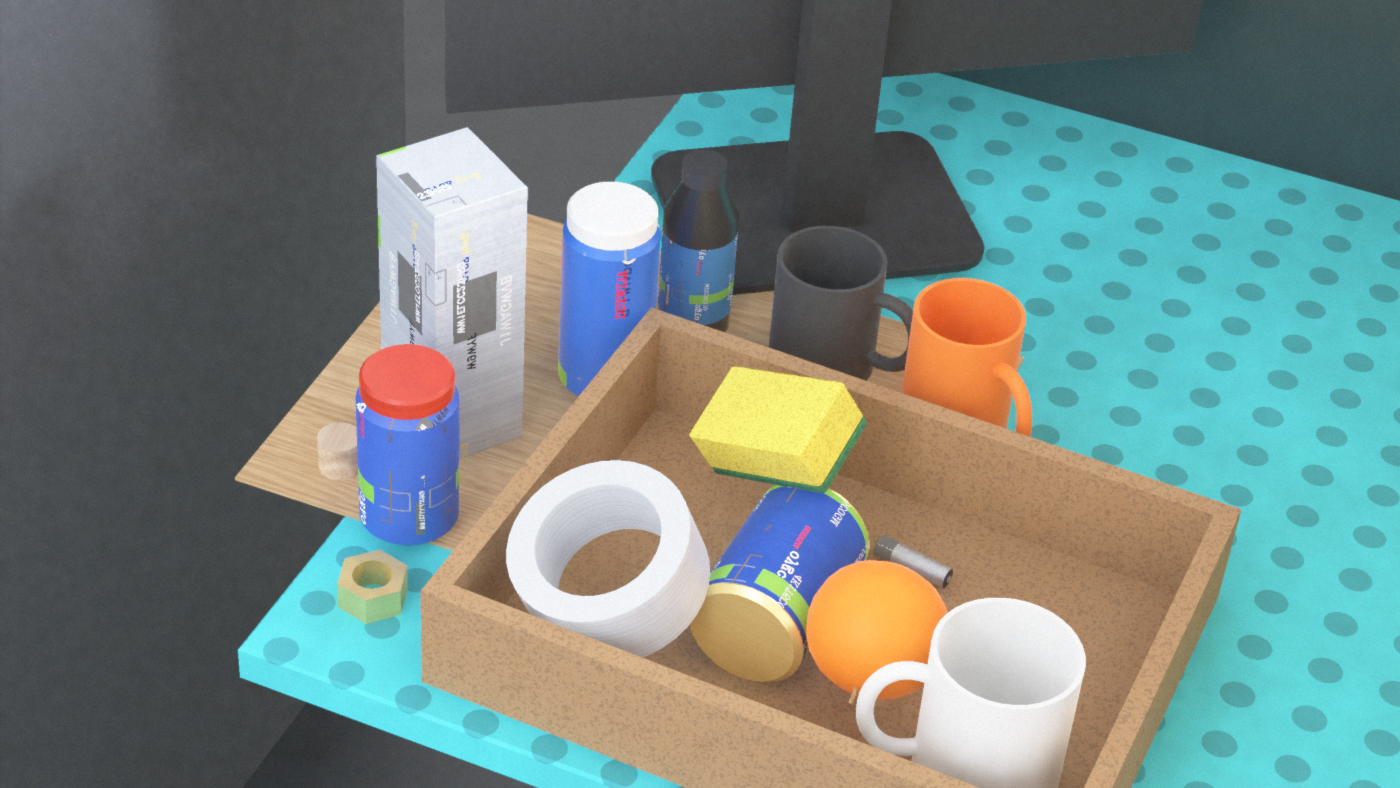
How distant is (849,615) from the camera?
1455 millimetres

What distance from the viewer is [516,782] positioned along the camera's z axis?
2.486m

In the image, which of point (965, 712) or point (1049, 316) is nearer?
point (965, 712)

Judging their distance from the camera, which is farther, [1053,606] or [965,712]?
[1053,606]

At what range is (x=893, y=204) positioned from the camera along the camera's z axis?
6.248 ft

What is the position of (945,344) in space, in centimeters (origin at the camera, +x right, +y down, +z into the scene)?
(15.5, -3.1, 162.9)

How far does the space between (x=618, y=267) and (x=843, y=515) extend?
0.227 meters

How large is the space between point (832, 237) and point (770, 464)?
0.251m

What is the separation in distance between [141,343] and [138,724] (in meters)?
0.381

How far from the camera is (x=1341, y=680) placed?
1.575 meters

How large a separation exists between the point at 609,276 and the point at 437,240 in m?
0.143

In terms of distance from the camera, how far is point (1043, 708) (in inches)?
54.81

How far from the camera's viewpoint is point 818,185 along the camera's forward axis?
1.849 metres

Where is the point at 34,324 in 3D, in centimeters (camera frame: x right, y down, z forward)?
(-47.5, -5.0, 184.7)

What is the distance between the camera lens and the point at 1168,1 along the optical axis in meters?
1.850

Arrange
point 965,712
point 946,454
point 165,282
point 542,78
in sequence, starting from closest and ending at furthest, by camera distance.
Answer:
1. point 965,712
2. point 946,454
3. point 542,78
4. point 165,282

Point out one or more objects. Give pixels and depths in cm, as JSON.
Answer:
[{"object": "nut", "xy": [372, 574], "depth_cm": 158.2}]

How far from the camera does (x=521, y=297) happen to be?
162.0 cm
